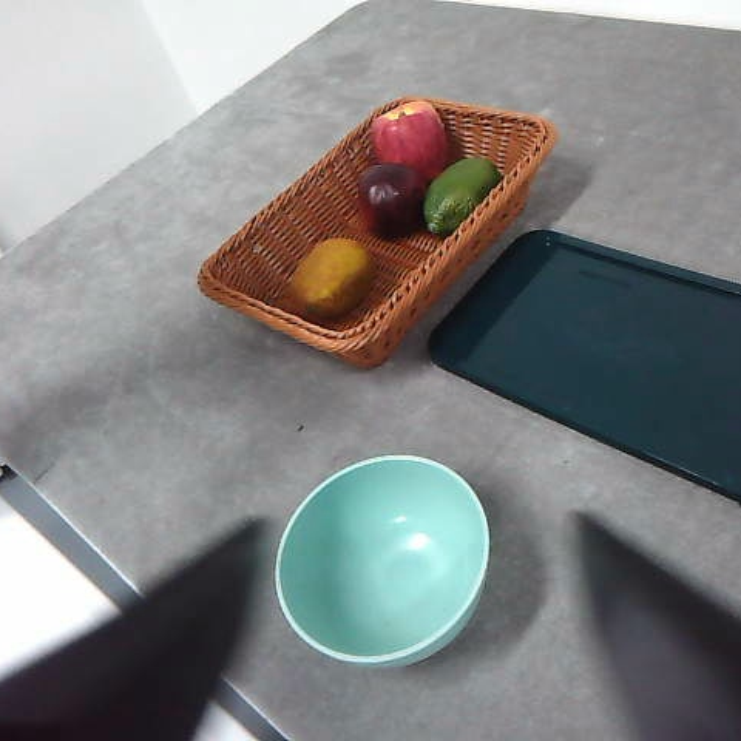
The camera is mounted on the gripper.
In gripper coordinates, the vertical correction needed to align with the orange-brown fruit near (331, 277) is 55 mm down.
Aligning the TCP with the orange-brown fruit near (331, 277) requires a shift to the left.
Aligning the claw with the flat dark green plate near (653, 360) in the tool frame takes 163 mm right and 97 mm down.
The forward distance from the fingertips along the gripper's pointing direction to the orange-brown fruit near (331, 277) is 418 mm.
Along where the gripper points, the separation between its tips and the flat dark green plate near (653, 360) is 347 mm.
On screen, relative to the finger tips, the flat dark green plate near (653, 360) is higher.
